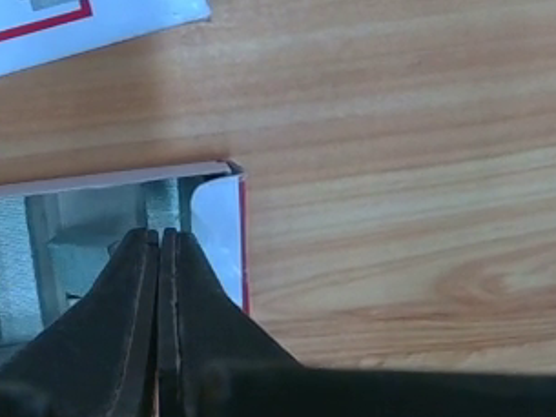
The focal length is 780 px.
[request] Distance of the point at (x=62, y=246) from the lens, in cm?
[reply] 15 cm
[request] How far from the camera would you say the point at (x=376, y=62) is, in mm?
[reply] 159 mm
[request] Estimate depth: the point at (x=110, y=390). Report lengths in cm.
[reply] 7 cm
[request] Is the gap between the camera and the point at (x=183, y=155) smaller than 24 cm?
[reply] yes
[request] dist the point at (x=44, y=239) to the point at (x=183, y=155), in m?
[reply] 0.03 m
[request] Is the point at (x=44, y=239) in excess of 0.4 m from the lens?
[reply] no
